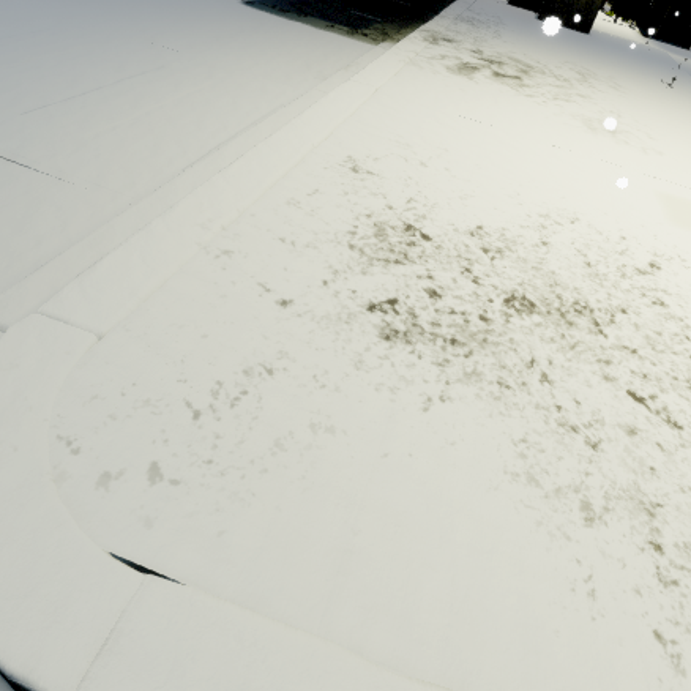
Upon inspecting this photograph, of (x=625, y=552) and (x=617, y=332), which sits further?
(x=617, y=332)

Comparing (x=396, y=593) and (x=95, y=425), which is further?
(x=95, y=425)

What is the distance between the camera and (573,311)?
2.95 metres

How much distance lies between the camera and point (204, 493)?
72.6 inches

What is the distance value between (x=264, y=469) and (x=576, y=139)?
5194 mm

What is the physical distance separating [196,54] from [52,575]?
5.89m

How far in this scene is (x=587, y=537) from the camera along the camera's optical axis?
195 centimetres

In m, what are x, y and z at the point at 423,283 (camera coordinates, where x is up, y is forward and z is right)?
(0.37, 2.90, 0.46)

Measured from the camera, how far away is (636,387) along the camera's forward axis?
8.48ft

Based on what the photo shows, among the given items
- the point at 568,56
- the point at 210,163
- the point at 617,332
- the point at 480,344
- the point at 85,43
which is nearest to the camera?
the point at 480,344

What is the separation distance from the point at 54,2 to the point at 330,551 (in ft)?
24.7

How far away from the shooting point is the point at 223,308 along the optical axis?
2476mm

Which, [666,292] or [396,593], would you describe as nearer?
[396,593]

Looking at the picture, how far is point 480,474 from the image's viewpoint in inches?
81.5

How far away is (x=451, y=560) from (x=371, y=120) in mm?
3968

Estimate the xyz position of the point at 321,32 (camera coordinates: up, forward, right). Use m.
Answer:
(4.99, 7.56, -0.38)

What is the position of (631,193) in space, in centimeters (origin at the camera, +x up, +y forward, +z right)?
(144, 446, 271)

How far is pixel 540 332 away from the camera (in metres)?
2.77

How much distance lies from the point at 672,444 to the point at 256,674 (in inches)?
79.6

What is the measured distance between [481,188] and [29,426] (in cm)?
341

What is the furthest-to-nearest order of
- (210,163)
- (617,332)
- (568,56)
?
(568,56)
(210,163)
(617,332)

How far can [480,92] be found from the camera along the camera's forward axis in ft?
19.3

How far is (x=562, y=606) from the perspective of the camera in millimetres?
1775
